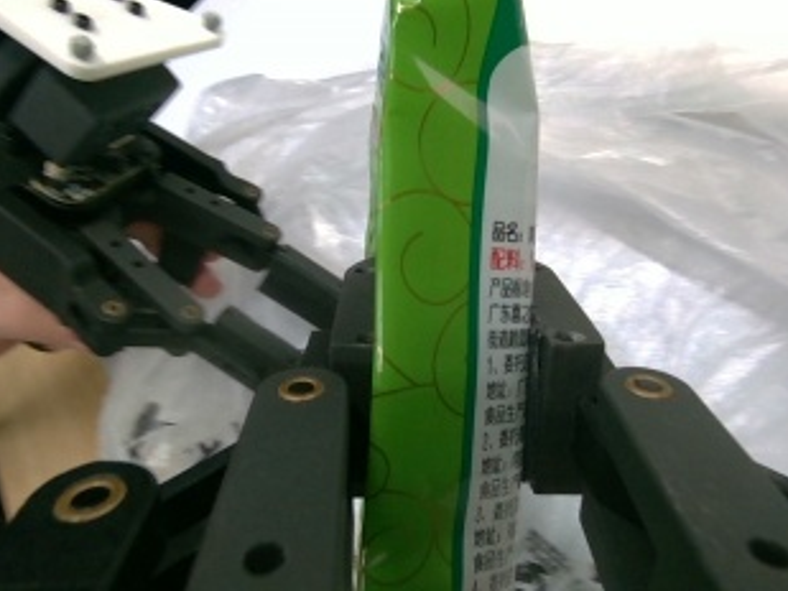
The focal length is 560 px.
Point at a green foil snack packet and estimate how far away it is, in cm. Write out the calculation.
Location: (455, 235)
Edge pixels: (375, 283), (530, 288)
Apparent span = sqrt((530 - 375)^2 + (288 - 283)^2) = 155 px
Actual span: about 2.2 cm
Depth = focal length * actual span / apparent span = 560 * 2.2 / 155 = 7.9 cm
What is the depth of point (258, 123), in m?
0.256
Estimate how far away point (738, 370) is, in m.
0.162
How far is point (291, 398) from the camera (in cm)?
7.1
